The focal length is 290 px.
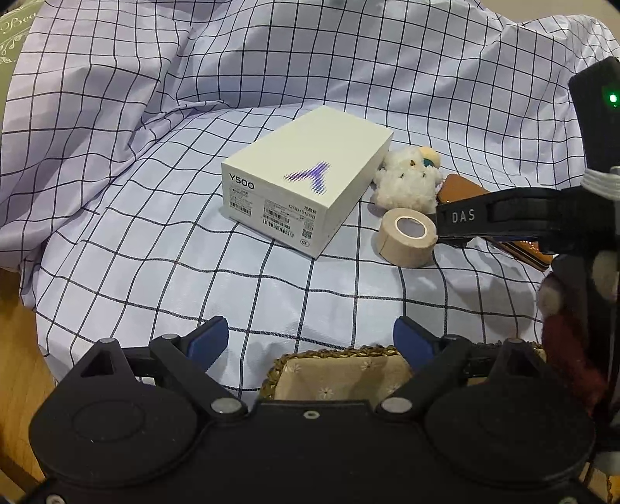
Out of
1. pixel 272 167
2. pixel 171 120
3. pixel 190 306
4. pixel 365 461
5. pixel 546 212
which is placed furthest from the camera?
pixel 171 120

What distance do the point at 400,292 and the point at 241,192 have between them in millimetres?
140

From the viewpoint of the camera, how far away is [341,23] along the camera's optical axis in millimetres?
330

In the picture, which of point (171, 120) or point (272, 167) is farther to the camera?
point (171, 120)

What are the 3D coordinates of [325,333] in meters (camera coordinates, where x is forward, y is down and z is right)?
(0.178, 0.051, 0.008)

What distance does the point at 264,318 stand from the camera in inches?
7.20

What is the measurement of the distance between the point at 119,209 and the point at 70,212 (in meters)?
0.063

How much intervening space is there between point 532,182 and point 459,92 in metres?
0.186

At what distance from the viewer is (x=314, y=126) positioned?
266 millimetres

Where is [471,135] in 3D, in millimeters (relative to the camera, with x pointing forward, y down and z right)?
(401, -194, 263)

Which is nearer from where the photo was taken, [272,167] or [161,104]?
[272,167]

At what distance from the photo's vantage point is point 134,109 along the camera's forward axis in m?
0.279

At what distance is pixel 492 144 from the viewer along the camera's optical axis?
15.53 inches

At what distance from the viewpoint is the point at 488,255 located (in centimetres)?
24.1

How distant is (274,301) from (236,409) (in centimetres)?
13.3

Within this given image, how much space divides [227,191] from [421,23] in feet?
1.307

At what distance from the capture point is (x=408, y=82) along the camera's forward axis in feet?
1.268

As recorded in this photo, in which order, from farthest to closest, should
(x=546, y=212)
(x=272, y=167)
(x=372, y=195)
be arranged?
(x=372, y=195)
(x=272, y=167)
(x=546, y=212)

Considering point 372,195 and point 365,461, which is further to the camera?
point 372,195

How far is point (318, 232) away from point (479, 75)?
15.46 inches

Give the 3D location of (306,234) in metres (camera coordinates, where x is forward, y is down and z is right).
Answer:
(0.209, -0.013, -0.005)

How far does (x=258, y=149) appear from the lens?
22.1 centimetres

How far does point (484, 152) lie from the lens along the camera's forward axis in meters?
0.396
